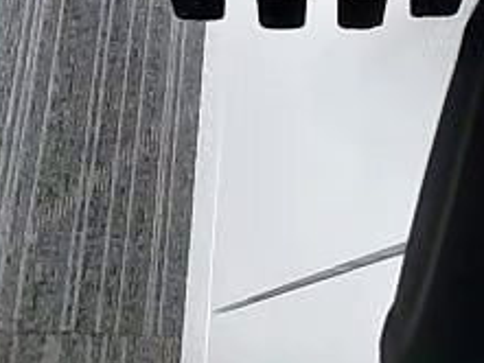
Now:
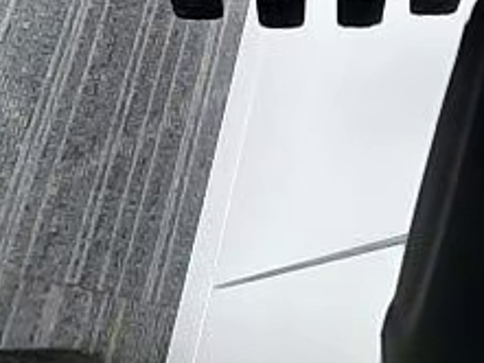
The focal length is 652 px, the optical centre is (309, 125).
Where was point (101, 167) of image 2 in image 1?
[79, 205]
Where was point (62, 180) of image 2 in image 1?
[40, 225]
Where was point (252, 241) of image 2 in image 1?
[241, 262]
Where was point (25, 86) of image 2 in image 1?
out of view
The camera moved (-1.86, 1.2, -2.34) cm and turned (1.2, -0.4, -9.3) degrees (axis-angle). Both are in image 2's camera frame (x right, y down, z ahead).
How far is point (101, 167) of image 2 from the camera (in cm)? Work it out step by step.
In image 1: (79, 205)
Lens distortion: small
Corrected for the turn = (79, 205) rotated by (-1.2, 0.4, 9.3) degrees = (73, 181)
Shift in x = 73 - 101 = -28 px
Pixels from centre = 73 - 309 = -236 px
Depth = (focal length * move right - pixels from centre * move ahead) / shift = (652 * (-1.86) - (-236) * (-2.34)) / (-28) = (-1212.72 - 552.24) / (-28) = -1764.96 / (-28) = 63.0 cm
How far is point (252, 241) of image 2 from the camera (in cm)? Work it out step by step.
In image 1: (241, 262)
Lens distortion: small
Corrected for the turn = (241, 262) rotated by (-1.2, 0.4, 9.3) degrees = (223, 264)
Shift in x = 223 - 252 = -29 px
Pixels from centre = 223 - 309 = -86 px
Depth = (focal length * move right - pixels from centre * move ahead) / shift = (652 * (-1.86) - (-86) * (-2.34)) / (-29) = (-1212.72 - 201.24) / (-29) = -1413.96 / (-29) = 48.8 cm
